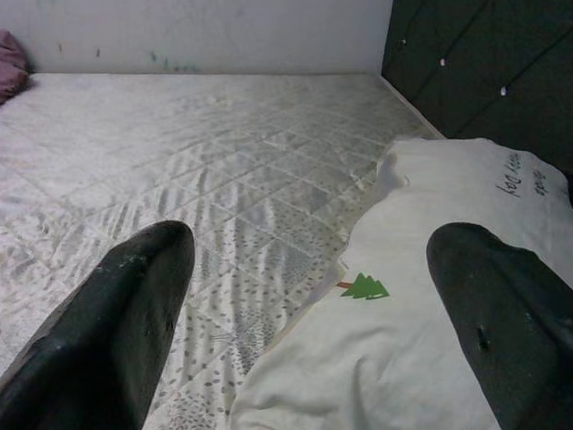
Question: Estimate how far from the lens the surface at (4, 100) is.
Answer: 108.7 cm

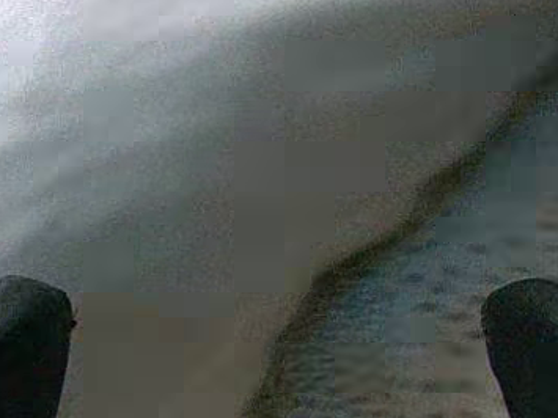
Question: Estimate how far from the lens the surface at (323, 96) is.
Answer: 15.1 cm

